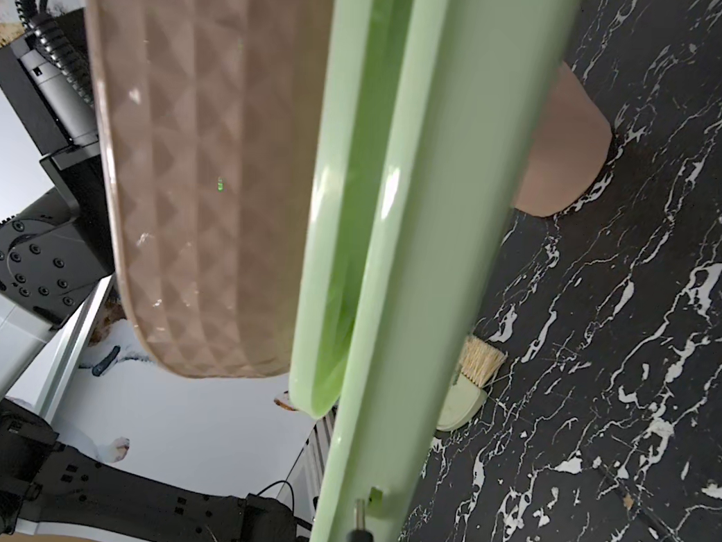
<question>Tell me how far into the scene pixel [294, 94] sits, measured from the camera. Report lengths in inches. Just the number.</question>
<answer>3.1</answer>
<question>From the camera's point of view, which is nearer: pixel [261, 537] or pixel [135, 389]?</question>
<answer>pixel [261, 537]</answer>
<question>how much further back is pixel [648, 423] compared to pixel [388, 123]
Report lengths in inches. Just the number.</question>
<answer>8.8</answer>
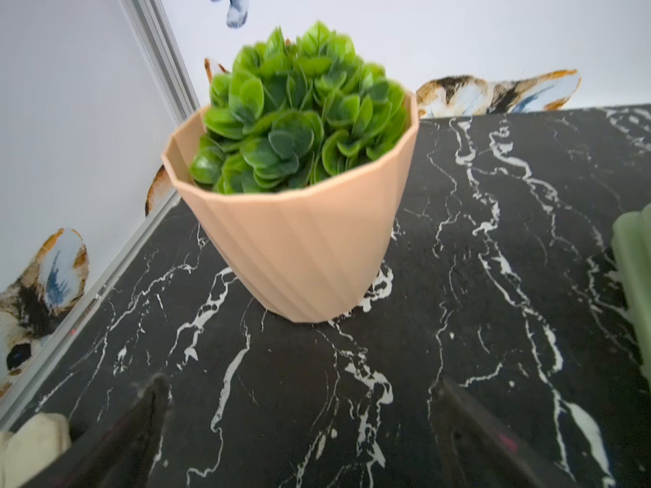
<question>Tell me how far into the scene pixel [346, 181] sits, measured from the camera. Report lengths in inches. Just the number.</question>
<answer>4.1</answer>
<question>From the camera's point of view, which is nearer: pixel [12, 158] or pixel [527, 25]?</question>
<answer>pixel [12, 158]</answer>
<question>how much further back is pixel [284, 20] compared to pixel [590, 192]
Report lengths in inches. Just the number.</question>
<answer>3.3</answer>
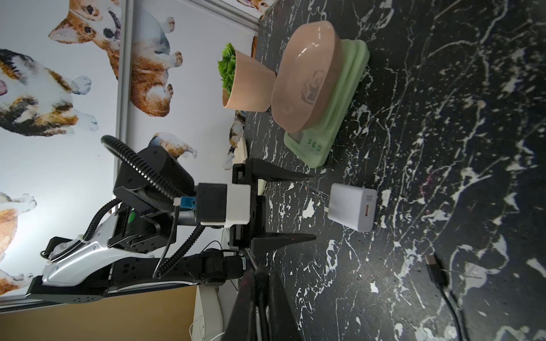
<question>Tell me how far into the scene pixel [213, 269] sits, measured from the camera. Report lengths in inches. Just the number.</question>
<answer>20.8</answer>
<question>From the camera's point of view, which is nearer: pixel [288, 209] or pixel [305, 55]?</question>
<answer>pixel [305, 55]</answer>
